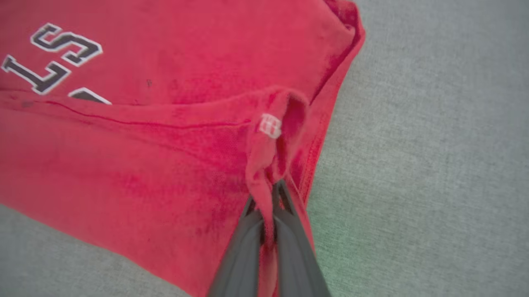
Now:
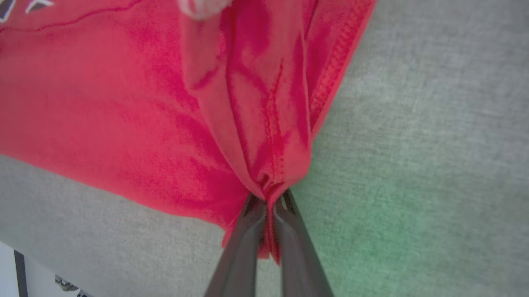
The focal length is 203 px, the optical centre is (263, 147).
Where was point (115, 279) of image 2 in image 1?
out of view
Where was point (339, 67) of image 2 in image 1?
[302, 191]
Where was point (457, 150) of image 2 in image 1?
[367, 251]
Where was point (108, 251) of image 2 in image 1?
out of view
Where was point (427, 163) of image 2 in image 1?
[351, 257]
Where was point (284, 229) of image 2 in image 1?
on the gripper
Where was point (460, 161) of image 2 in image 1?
[369, 258]
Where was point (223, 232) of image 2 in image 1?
out of view
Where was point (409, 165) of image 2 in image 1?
[340, 258]
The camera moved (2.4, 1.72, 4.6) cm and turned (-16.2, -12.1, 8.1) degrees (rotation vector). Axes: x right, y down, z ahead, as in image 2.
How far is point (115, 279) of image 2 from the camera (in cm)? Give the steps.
In image 1: out of view, so can't triangulate
Estimated depth ≈ 14.8 cm
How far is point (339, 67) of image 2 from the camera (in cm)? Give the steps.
In image 1: (302, 191)
Lens distortion: small
Without the rotation = (302, 191) rotated by (16.2, 12.1, -8.1) degrees = (350, 124)
Disparity in y = 124 - 67 = 57 px
Pixels from centre = 124 - 147 = -23 px
Depth = (focal length · move down - pixels from centre · move ahead) / disparity = (203 · 1.72 - (-23) · 4.6) / 57 = (349.16 - (-105.8)) / 57 = 454.96 / 57 = 8.0 cm
